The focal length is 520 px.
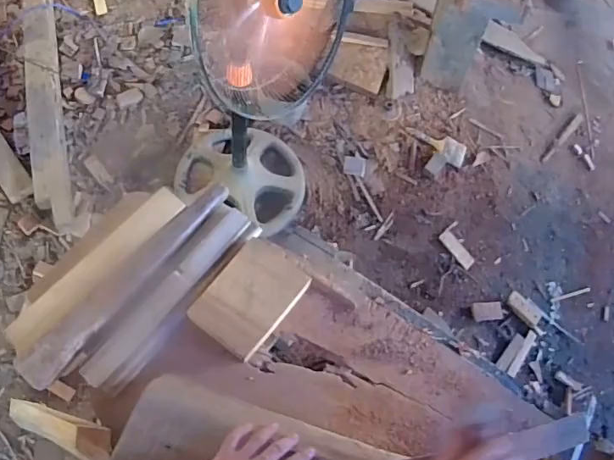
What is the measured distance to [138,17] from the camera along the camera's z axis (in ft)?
5.866

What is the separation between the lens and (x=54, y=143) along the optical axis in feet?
4.890

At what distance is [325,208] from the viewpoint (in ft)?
5.107

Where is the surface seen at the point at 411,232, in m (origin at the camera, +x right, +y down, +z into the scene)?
(0.317, 0.011, 1.558)

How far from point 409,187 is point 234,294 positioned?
103.2 centimetres

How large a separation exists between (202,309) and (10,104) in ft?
4.636

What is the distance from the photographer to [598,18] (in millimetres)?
2144

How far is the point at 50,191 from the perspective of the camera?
4.644 ft

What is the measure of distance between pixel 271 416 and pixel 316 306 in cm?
18.2

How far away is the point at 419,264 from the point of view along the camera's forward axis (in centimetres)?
153.3

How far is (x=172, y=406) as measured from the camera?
1.991 ft

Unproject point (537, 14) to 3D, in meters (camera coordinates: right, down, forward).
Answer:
(1.113, -0.937, 2.104)

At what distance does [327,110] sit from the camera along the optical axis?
1.703m

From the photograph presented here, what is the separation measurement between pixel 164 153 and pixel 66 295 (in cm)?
99.7

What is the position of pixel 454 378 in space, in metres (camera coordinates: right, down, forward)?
(0.224, 0.220, 0.732)

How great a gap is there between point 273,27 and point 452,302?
3.608 feet

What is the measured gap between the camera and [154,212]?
2.504 feet
